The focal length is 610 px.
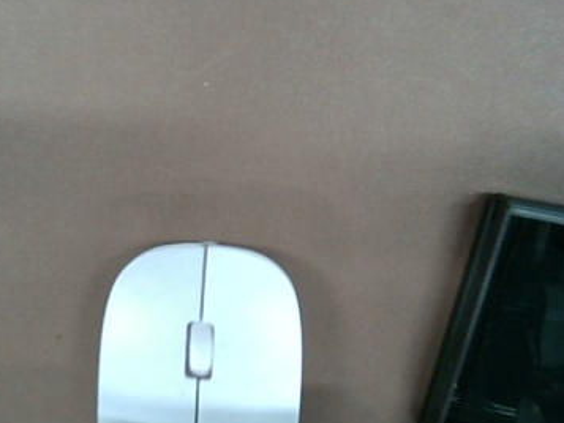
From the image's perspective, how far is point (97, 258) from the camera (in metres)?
0.176

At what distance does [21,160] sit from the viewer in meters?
0.170

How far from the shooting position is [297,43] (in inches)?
6.60

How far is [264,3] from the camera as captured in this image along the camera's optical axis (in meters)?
0.166

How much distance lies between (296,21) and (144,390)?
10.6 cm

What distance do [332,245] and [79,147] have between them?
3.03 inches

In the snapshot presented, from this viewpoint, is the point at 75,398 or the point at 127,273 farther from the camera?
the point at 75,398

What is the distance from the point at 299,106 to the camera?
171 millimetres

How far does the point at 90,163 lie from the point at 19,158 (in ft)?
0.068

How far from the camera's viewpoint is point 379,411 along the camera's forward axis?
0.613 feet

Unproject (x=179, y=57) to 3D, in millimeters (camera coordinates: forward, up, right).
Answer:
(167, 41, -28)

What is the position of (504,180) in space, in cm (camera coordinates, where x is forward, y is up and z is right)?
(17.6, 0.8, 6.1)

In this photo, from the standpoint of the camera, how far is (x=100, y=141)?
0.170 meters

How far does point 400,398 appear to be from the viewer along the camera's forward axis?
186 millimetres

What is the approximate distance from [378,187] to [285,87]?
3.8 centimetres

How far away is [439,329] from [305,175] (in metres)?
0.061

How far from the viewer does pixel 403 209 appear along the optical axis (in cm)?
17.7

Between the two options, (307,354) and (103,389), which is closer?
(103,389)

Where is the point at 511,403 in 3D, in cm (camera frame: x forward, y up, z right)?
(17.5, -5.4, 6.4)

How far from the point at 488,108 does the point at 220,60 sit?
0.073 metres
